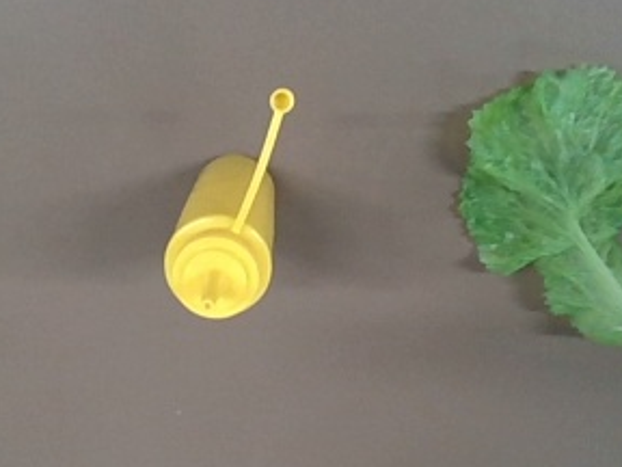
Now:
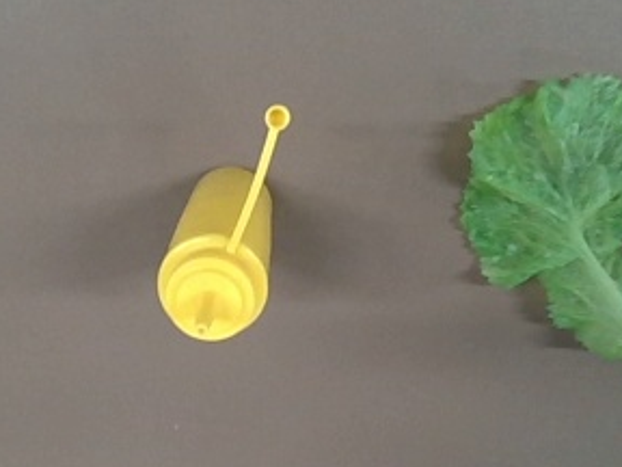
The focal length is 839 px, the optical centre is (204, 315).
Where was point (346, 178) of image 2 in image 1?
[347, 166]
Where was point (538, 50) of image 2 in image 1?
[536, 42]
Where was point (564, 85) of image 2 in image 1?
[561, 76]
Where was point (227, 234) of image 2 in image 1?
[233, 215]
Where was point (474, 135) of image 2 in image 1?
[472, 124]
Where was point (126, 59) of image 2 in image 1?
[133, 48]
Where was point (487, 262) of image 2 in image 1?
[484, 250]
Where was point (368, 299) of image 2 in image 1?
[368, 286]
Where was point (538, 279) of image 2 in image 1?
[535, 267]
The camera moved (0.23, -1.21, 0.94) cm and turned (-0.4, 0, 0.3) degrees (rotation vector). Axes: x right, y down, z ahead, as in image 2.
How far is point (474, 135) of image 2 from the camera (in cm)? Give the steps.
Same point in image 1: (472, 124)
Lens distortion: small
Corrected for the turn = (472, 124) rotated by (0.4, 0, -0.3) degrees = (471, 116)
Disparity in y = 116 - 135 = -19 px
Pixels from centre = 116 - 315 = -199 px
Depth = (focal length × move down - pixels from centre × move ahead) / disparity = (839 × (-1.21) - (-199) × 0.94) / (-19) = (-1015.19 - (-187.06)) / (-19) = -828.13 / (-19) = 43.6 cm
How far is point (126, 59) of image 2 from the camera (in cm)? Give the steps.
Same point in image 1: (133, 48)
Lens distortion: small
Corrected for the turn = (133, 48) rotated by (0.4, 0, -0.3) degrees = (131, 42)
Disparity in y = 42 - 59 = -17 px
Pixels from centre = 42 - 315 = -273 px
Depth = (focal length × move down - pixels from centre × move ahead) / disparity = (839 × (-1.21) - (-273) × 0.94) / (-17) = (-1015.19 - (-256.62)) / (-17) = -758.57 / (-17) = 44.6 cm
